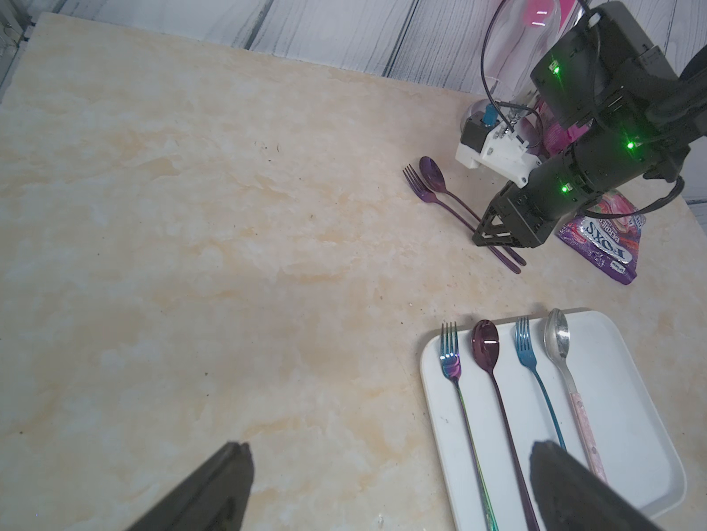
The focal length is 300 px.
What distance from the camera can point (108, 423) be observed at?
237 millimetres

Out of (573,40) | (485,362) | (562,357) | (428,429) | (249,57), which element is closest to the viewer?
(573,40)

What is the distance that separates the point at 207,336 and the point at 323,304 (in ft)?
0.355

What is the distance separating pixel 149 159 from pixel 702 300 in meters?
0.828

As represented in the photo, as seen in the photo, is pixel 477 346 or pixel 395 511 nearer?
pixel 395 511

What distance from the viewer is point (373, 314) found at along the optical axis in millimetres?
319

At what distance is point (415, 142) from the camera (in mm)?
447

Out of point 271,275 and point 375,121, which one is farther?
point 375,121

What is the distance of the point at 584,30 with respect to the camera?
0.717 ft

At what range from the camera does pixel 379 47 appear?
1.626ft

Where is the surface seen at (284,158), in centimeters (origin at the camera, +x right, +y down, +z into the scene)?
(-8.3, -12.3, 37.9)

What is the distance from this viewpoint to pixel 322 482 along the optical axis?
0.247 m

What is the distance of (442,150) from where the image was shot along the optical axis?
455mm

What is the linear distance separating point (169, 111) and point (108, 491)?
1.157 feet

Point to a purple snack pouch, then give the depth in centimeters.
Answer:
(608, 239), 42.9 centimeters

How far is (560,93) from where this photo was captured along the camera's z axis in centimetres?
24.0

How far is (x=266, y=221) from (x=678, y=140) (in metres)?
0.363

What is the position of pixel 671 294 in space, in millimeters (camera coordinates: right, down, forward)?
(517, 44, 440)
